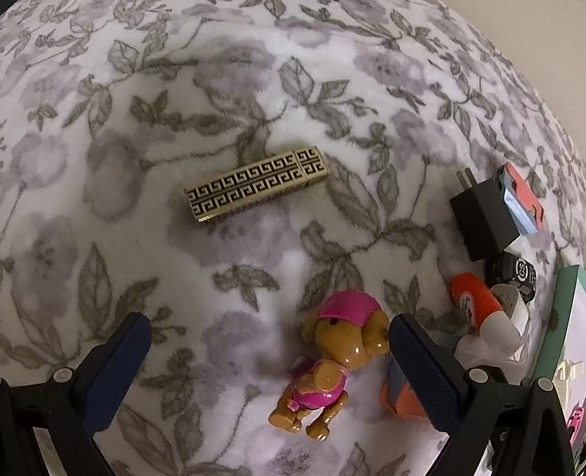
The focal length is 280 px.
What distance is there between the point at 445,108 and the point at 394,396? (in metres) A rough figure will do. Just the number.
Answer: 0.24
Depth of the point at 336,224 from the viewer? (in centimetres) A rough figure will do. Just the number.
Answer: 17
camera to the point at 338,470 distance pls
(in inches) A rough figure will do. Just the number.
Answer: 5
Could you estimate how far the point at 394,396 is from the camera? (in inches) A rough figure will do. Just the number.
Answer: 5
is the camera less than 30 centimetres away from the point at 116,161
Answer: yes
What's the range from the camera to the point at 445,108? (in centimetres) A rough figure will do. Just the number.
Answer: 21
